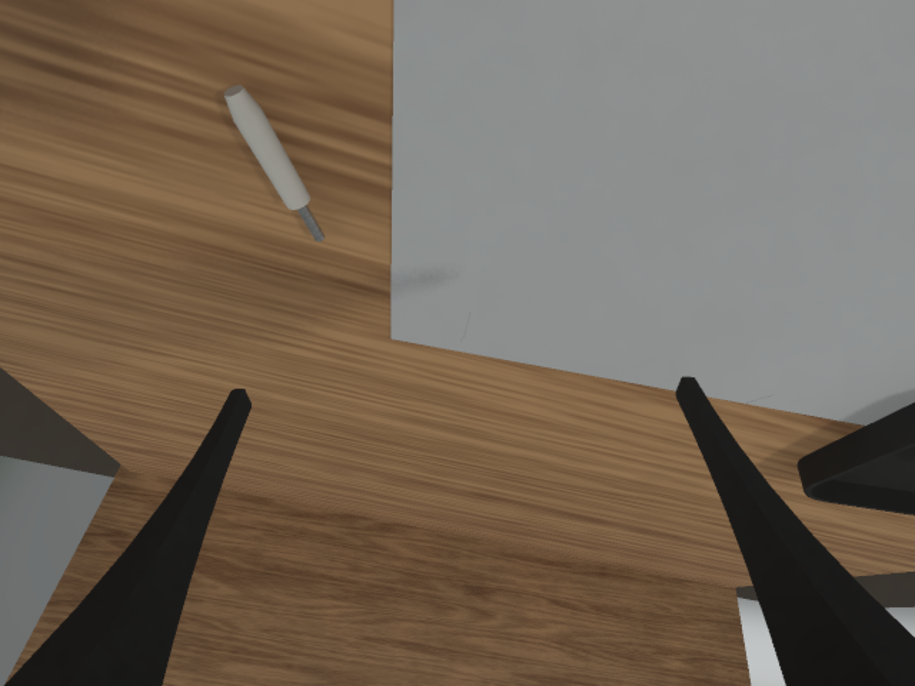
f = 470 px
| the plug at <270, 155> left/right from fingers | Left 5.7 cm |
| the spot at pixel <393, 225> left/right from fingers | Left 2.3 cm |
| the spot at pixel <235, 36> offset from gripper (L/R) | Left 5.9 cm |
